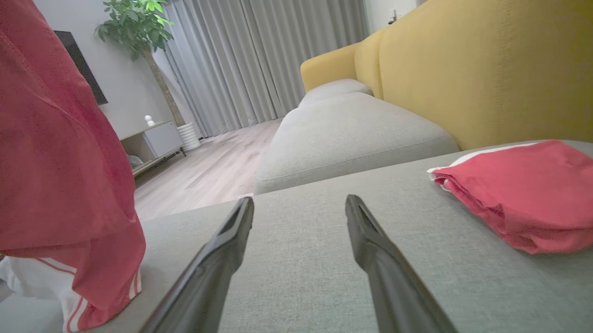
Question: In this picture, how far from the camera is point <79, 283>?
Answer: 9.1 inches.

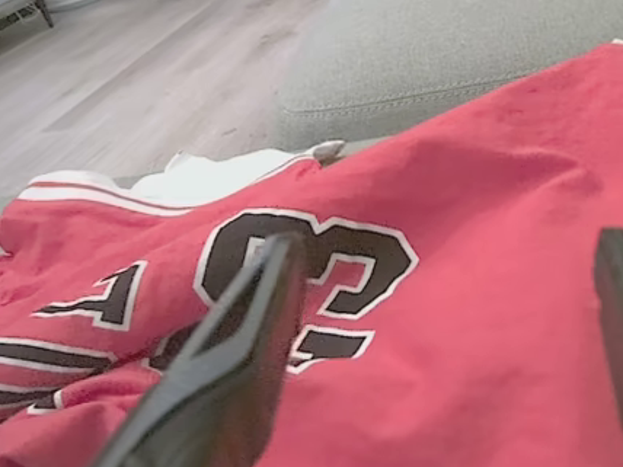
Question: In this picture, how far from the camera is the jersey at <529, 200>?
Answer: 10.3 inches.

